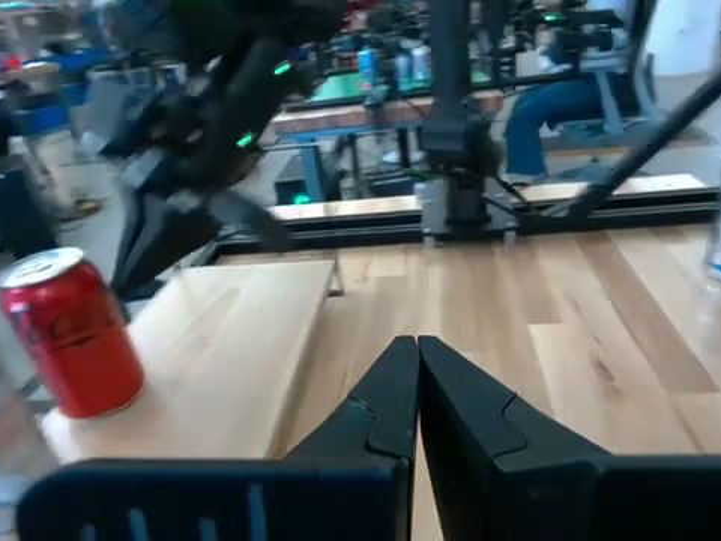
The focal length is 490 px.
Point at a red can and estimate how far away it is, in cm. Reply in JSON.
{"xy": [59, 305], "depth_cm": 32.5}
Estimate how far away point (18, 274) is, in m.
0.328
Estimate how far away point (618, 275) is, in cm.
54.4
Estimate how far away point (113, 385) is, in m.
0.373
